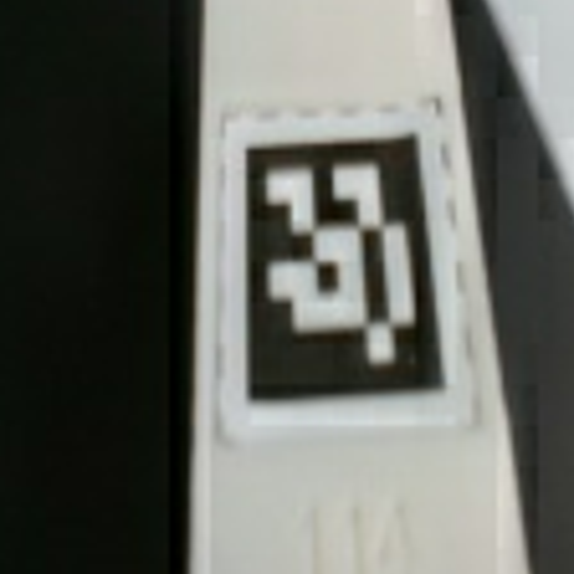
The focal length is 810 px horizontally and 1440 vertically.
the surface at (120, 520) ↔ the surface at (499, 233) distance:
8.1 centimetres
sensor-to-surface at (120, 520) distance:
14.1 centimetres
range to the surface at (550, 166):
17.0 centimetres
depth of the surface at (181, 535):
14.1 centimetres
